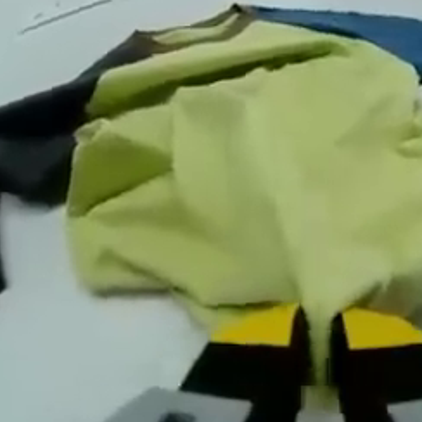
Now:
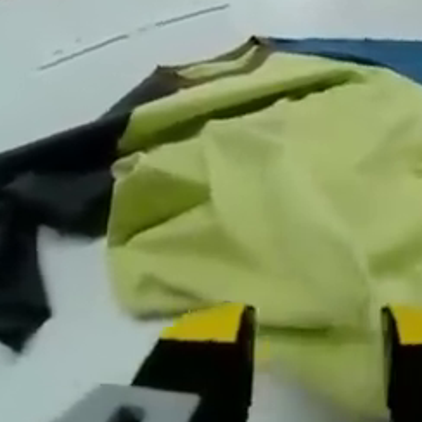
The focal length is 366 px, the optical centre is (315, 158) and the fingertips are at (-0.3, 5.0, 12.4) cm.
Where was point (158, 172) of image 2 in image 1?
[119, 138]
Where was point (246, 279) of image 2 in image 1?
[206, 256]
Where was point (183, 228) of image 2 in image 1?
[143, 200]
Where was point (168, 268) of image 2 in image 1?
[127, 242]
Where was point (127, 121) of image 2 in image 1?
[94, 86]
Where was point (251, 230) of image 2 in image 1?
[213, 205]
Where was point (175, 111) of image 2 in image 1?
[148, 76]
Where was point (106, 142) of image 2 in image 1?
[73, 107]
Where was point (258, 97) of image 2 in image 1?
[233, 65]
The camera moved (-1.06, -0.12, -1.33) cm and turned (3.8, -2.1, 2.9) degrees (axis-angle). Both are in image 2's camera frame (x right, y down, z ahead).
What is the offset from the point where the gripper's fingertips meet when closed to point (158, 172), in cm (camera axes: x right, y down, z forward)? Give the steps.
Same point in image 1: (119, 138)
Lens distortion: too large to triangulate
Depth by eye: about 21.9 cm
Right of the camera: about -10.1 cm
Down from the camera: about 0.9 cm
Offset = (right, down, depth) - fingertips = (-10.1, 0.9, 21.9) - (-0.3, 5.0, 12.4) = (-9.8, -4.1, 9.5) cm
Is that point where the fingertips would close? no
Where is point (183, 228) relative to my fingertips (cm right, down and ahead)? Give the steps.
Same point in image 1: (143, 200)
Lens distortion: too large to triangulate
Depth by eye: about 21.2 cm
Right of the camera: about -8.1 cm
Down from the camera: about 4.3 cm
Offset = (right, down, depth) - fingertips = (-8.1, 4.3, 21.2) - (-0.3, 5.0, 12.4) = (-7.8, -0.7, 8.8) cm
Is that point where the fingertips would close? no
